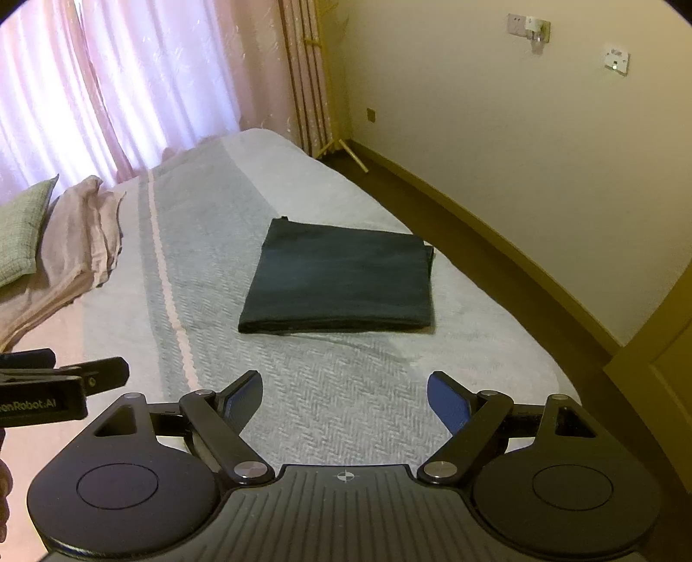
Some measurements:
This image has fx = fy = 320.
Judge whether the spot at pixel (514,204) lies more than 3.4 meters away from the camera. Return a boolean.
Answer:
False
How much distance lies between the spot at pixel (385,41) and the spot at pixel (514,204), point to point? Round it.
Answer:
1.2 meters
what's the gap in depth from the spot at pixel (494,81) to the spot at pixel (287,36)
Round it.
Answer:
0.4 meters
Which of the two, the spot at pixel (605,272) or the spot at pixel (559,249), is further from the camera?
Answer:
The spot at pixel (559,249)
